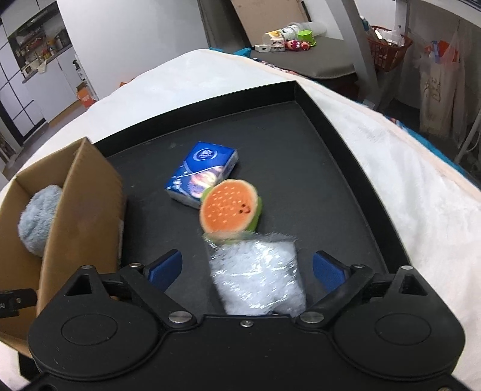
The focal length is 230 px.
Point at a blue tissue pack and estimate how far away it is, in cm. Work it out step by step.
Location: (209, 163)
Opposite edges: (181, 202), (221, 146)
Apparent size = √((221 − 181)² + (202 − 146)²) = 69 px
Actual size ≈ 6.7 cm
Depth = focal length × actual size ÷ apparent size = 230 × 6.7 ÷ 69 = 22.3 cm
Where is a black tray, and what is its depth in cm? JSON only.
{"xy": [318, 196], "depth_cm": 19.2}
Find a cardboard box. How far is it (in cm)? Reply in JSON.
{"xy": [84, 235], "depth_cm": 12.9}
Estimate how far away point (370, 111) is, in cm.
23.9
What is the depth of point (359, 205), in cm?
18.0
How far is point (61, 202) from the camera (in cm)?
11.4
